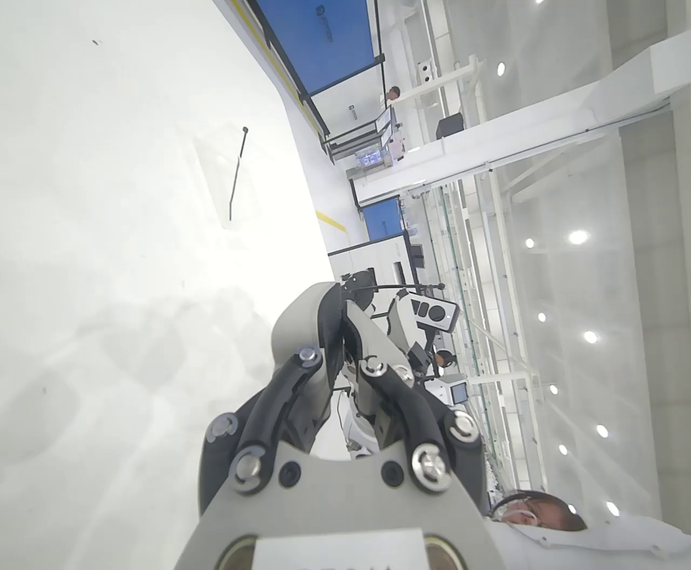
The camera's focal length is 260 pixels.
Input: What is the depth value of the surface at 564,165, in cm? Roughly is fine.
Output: Looks like 281 cm.
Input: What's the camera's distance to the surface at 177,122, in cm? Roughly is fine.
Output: Close to 23 cm.
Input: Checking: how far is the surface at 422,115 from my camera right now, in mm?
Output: 4069 mm from the camera.
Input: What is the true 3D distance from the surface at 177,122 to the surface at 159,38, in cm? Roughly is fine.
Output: It's about 8 cm.
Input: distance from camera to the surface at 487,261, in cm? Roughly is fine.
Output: Its depth is about 453 cm.
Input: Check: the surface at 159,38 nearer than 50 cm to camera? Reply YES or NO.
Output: YES
